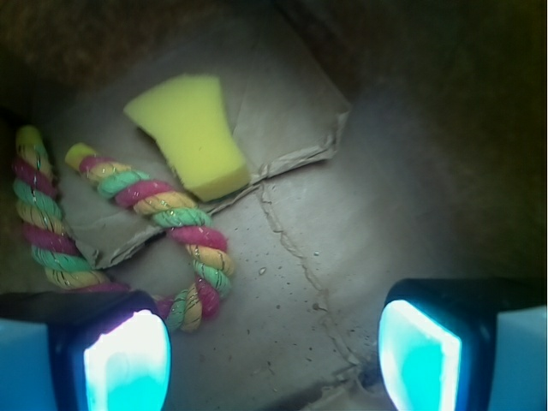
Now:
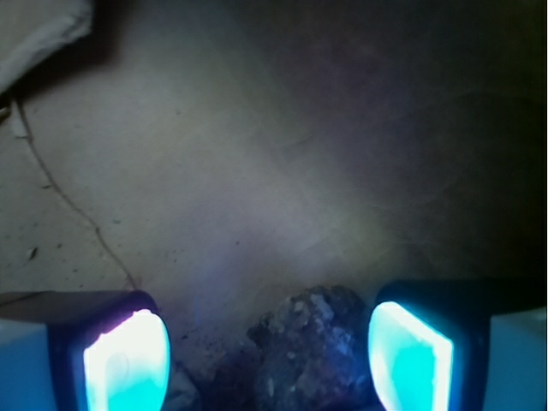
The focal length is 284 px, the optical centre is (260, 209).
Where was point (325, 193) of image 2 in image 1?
[439, 245]
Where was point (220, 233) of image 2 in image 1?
[376, 265]
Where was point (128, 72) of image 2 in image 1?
[328, 170]
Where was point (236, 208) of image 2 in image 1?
[386, 251]
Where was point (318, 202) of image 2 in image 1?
[434, 250]
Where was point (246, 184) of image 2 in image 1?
[392, 237]
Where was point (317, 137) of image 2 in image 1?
[434, 212]
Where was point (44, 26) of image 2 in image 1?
[292, 143]
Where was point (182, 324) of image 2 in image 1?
[352, 322]
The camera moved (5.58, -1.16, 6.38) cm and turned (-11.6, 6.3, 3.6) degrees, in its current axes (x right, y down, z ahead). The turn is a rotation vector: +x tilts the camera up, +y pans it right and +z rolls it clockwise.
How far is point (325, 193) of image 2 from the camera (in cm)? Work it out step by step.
Match in image 1: (439, 245)
Lens distortion: too large to triangulate
Depth ~ 8.6 cm
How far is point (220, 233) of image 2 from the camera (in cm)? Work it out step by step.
Match in image 1: (376, 265)
Lens distortion: small
Without the rotation = (376, 265) rotated by (11.6, -6.3, -3.6) degrees = (341, 200)
Shift in x = 341 - 220 = 121 px
Pixels from centre = 341 - 260 = 81 px
Depth = (focal length * move right - pixels from centre * move ahead) / shift = (284 * 5.58 - 81 * 6.38) / 121 = (1584.72 - 516.78) / 121 = 1067.94 / 121 = 8.8 cm
